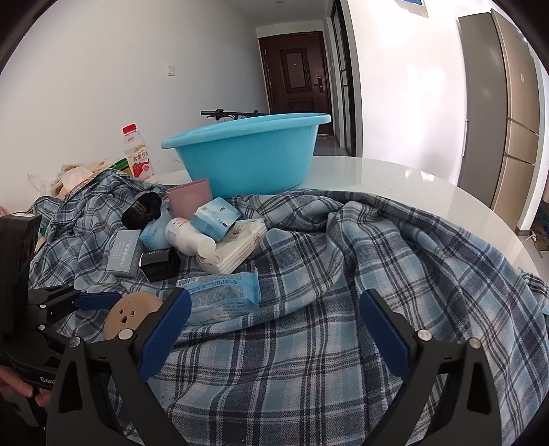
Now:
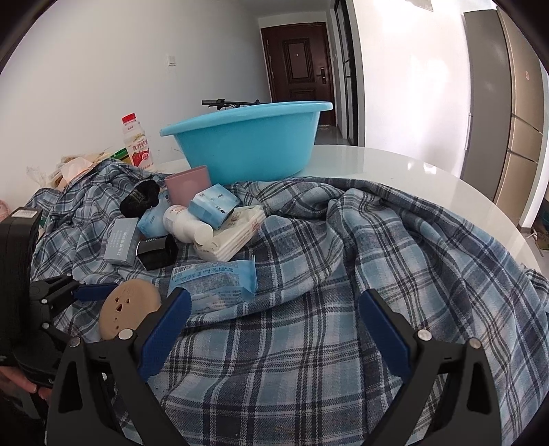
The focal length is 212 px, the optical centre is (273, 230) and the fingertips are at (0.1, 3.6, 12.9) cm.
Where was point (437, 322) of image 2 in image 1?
[435, 329]
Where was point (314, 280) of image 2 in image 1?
[316, 292]
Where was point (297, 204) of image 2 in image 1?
[297, 217]
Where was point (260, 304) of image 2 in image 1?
[264, 315]
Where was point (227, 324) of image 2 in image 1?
[232, 334]
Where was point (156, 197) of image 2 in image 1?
[158, 210]
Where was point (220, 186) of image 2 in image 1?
[221, 199]
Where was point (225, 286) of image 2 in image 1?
[229, 298]
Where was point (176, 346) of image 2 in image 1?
[182, 356]
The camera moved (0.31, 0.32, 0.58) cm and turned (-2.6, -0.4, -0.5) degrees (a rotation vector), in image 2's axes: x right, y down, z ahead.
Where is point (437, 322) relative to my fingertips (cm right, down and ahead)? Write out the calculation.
Same point in image 1: (435, 329)
Lens distortion: too large to triangulate
Depth by eye ≈ 11.5 cm
Right of the camera ≈ 12.7 cm
Down from the camera ≈ 7.1 cm
From the fingertips = (right, down, depth) - fingertips = (12.7, 7.1, 11.5) - (0.1, 3.6, 12.9) = (12.6, 3.5, -1.4) cm
Would the fingertips close on that exact spot? no
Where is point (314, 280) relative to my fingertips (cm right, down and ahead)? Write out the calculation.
Same point in image 1: (316, 292)
Lens distortion: small
Corrected for the turn = (316, 292) rotated by (2.6, 0.4, 0.5) degrees = (317, 282)
Shift in x = 317 - 314 = 3 px, too small to triangulate
Depth by eye ≈ 16.3 cm
Right of the camera ≈ 3.3 cm
Down from the camera ≈ 4.0 cm
From the fingertips = (right, down, depth) - fingertips = (3.3, 4.0, 16.3) - (0.1, 3.6, 12.9) = (3.2, 0.4, 3.4) cm
Would the fingertips close on that exact spot? no
